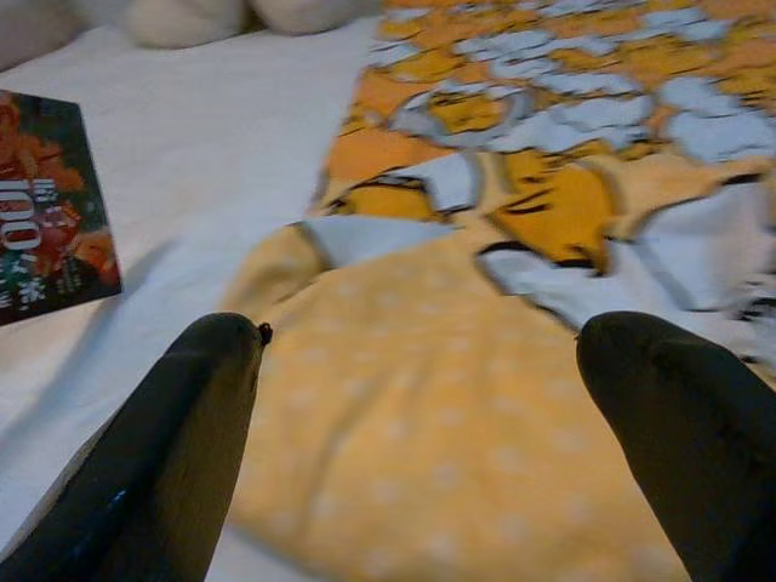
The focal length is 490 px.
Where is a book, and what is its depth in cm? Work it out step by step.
Location: (49, 212)
Edges: (61, 101), (61, 309)
Apparent size = 309 - 101 = 208 px
Actual size ≈ 14.5 cm
Distance from the camera = focal length × actual size / apparent size = 490 × 14.5 / 208 = 34.2 cm
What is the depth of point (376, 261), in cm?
31.7
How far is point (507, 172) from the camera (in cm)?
43.1
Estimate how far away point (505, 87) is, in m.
0.616
